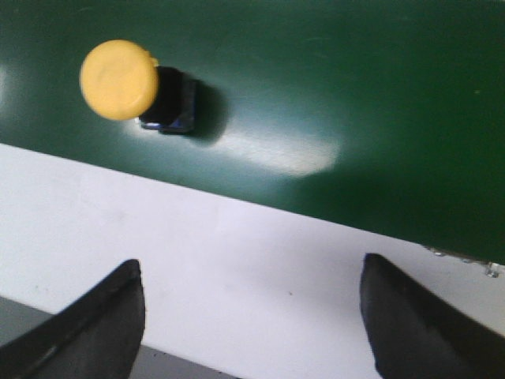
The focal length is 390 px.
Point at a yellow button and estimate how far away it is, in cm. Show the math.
Location: (120, 79)
Edge pixels: (119, 39), (119, 119)
Span in pixels = 119 − 39 = 80 px
True span ≈ 3.5 cm
Distance from the camera = focal length × true span / span in pixels = 390 × 3.5 / 80 = 17.1 cm
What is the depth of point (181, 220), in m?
0.33
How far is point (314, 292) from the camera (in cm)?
30.7
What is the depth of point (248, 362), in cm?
31.6
